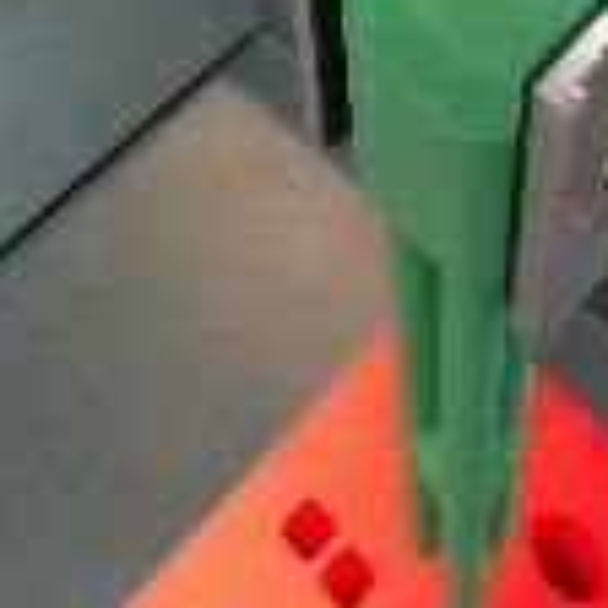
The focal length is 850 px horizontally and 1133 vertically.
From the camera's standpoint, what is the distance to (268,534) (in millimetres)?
361

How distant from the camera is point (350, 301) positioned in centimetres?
47.8

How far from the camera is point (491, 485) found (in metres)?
0.18

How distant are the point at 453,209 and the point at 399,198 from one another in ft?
0.04

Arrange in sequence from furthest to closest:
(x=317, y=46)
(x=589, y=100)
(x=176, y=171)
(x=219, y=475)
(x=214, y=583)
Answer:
(x=176, y=171) → (x=219, y=475) → (x=214, y=583) → (x=317, y=46) → (x=589, y=100)

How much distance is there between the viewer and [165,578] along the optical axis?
357 mm

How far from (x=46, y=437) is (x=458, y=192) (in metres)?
0.37

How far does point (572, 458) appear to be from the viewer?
0.36 m

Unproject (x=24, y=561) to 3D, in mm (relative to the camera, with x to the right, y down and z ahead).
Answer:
(-135, 94, 424)

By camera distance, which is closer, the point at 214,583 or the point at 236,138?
the point at 214,583

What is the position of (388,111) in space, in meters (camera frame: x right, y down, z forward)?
(0.013, -0.021, 0.126)

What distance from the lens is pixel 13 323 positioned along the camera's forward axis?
49.4cm

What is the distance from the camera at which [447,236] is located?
0.13m

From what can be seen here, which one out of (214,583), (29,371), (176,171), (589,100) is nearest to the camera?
(589,100)

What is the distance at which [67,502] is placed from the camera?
437mm

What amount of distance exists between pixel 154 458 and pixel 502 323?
12.68 inches

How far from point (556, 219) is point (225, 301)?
0.38 meters

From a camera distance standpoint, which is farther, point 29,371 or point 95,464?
point 29,371

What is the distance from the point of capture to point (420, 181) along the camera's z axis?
0.13 m

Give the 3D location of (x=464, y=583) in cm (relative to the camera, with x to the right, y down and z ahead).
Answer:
(3.9, 5.1, 20.2)

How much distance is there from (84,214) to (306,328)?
152mm

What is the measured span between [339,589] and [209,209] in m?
0.22

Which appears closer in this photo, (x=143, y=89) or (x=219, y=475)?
(x=219, y=475)
